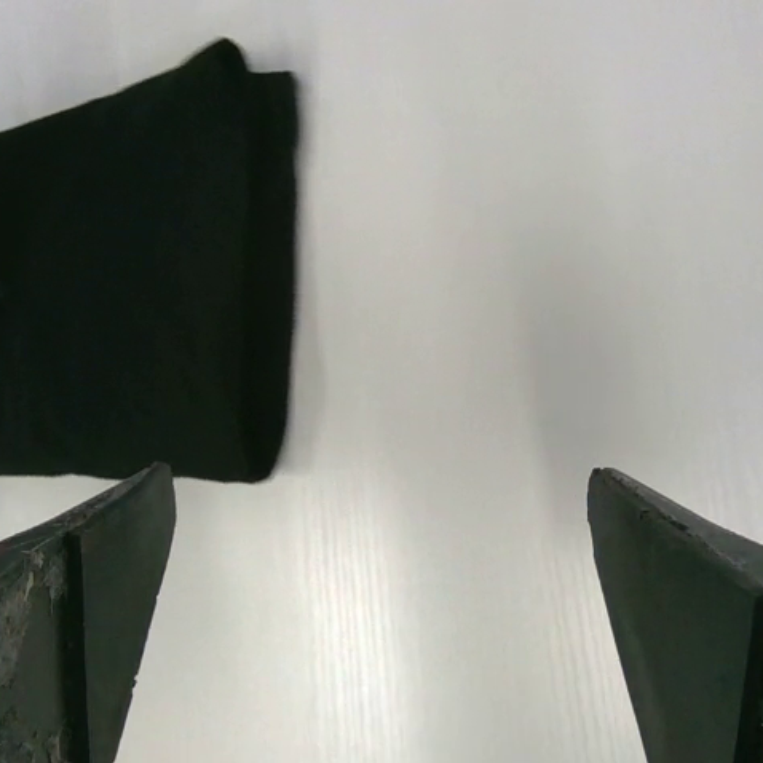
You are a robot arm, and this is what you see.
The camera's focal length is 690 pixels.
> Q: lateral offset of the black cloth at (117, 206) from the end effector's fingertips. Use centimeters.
left: 15.3
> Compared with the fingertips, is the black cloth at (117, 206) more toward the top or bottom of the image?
top
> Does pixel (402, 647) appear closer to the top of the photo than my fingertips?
no
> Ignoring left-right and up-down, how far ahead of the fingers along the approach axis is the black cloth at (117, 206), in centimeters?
24.7
